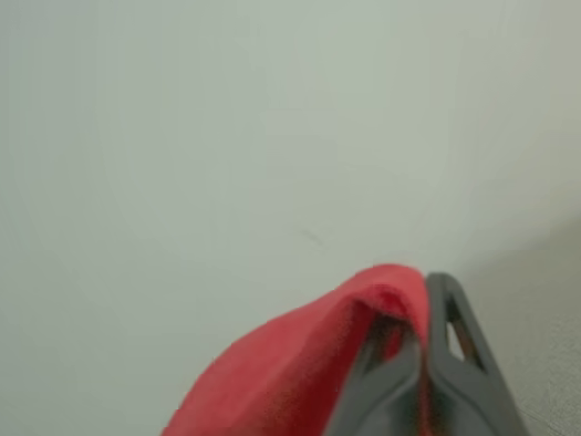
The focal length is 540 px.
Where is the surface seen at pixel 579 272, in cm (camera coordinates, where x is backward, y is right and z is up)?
(-71.9, 41.8, -7.8)

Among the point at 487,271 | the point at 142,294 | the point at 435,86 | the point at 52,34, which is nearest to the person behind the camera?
the point at 52,34

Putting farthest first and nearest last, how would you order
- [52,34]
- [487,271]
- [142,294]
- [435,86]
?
[487,271], [435,86], [142,294], [52,34]

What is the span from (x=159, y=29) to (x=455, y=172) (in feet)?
1.552

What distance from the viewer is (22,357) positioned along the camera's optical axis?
0.573 meters

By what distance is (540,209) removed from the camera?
0.970 metres

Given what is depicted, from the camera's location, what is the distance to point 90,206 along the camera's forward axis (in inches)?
22.72

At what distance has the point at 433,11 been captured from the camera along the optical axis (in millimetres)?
739

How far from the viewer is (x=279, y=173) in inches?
26.46

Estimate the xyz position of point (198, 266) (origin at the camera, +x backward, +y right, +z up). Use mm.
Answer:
(-646, -101, -55)

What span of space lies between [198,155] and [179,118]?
0.042 meters

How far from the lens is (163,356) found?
64.6 cm

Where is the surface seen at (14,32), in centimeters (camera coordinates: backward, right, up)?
(-51.8, -23.0, 15.7)

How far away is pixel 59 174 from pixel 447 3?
1.781ft

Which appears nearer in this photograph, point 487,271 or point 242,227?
point 242,227

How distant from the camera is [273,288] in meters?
0.703

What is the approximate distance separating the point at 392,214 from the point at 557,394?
0.351 meters

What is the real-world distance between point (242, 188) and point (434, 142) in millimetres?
312

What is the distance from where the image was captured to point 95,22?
546mm

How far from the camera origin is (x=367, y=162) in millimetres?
738

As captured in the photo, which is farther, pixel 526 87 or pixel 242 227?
pixel 526 87

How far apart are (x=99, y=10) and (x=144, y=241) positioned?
0.226 meters

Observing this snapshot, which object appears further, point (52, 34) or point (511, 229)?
point (511, 229)
